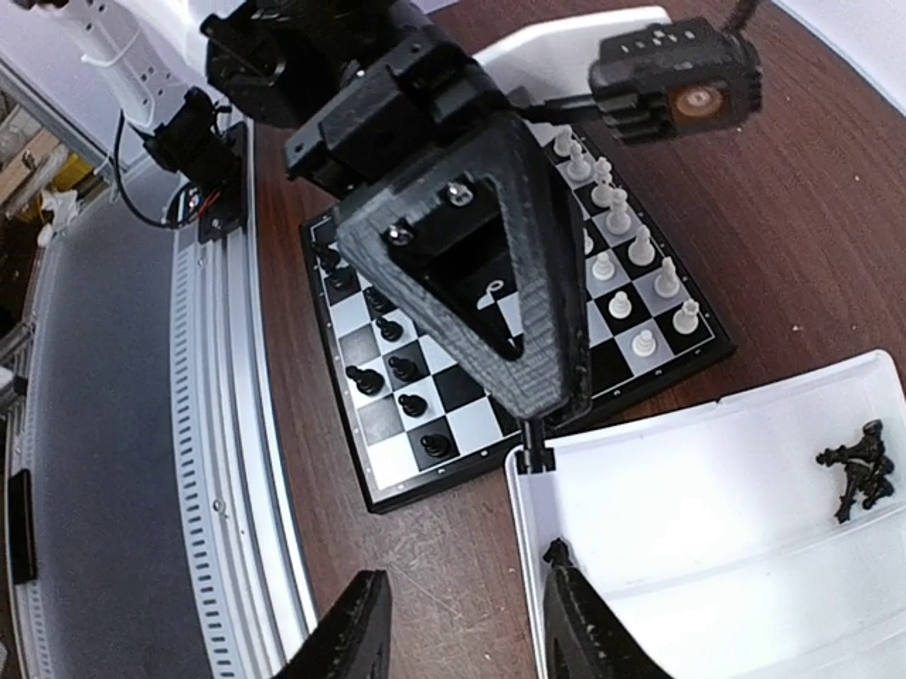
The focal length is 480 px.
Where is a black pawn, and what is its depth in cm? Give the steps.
Position in the image: (370, 381)
Edge pixels: (354, 367), (378, 391)
Apparent size = sqrt((378 - 354)^2 + (391 - 367)^2) = 34 px
Physical size: about 2.5 cm
Distance = focal length * physical size / apparent size = 480 * 2.5 / 34 = 35.3 cm
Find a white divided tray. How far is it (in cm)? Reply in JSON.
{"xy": [694, 515], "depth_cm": 27.0}
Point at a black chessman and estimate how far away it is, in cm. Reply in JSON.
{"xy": [391, 331], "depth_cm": 36.4}
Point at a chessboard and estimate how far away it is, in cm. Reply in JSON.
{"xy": [416, 446], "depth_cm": 32.8}
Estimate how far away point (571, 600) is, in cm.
7.7
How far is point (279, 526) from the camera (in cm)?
35.0
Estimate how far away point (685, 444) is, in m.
0.289
